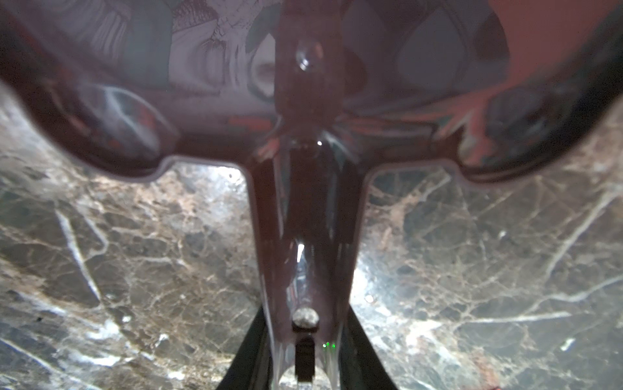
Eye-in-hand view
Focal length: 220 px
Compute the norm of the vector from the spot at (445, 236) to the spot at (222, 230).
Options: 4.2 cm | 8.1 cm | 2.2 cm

8.1 cm

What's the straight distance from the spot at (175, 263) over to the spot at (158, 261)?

0.7 cm

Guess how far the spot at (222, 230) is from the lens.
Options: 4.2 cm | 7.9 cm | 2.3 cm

7.9 cm

